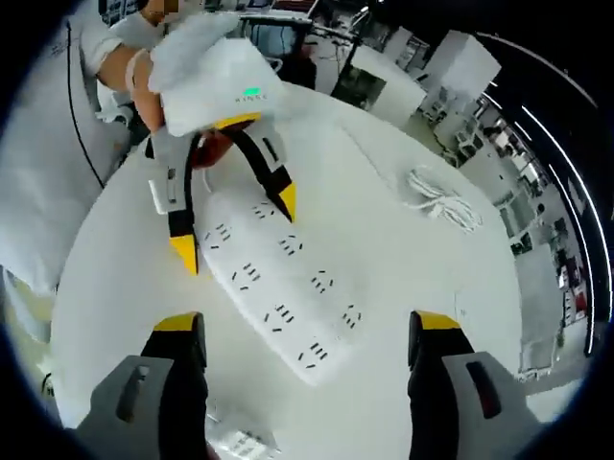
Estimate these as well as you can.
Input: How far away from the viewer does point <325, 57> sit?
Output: Approximately 1.252 meters.
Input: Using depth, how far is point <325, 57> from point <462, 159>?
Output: Close to 2.533 meters.
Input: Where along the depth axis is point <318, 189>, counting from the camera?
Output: It's 0.266 meters away.
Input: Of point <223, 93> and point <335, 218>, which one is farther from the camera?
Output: Point <335, 218>, it's more distant.
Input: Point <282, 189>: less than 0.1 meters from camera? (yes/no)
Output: no
